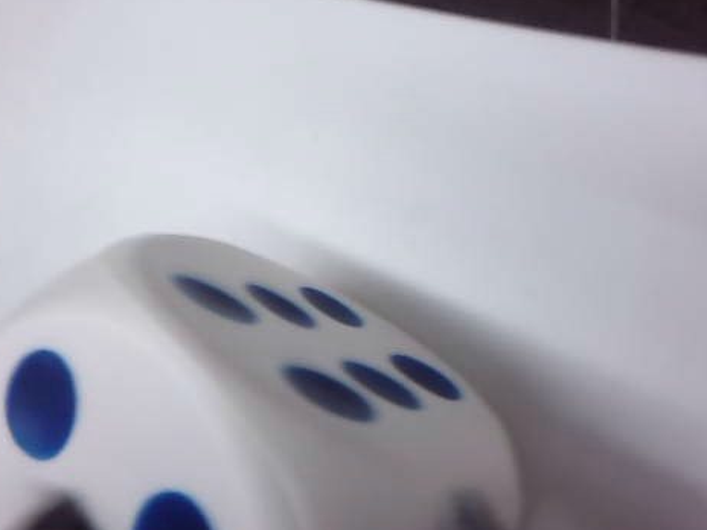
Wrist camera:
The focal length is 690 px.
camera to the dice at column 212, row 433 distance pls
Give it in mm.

88 millimetres.

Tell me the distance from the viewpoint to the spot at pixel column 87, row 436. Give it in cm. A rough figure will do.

10 centimetres.

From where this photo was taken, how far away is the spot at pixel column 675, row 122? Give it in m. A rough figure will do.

0.15 metres.

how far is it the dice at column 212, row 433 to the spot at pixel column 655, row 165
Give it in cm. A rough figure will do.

11 centimetres.

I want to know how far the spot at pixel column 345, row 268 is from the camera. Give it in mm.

184 millimetres.

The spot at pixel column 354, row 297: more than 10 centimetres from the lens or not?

Yes.

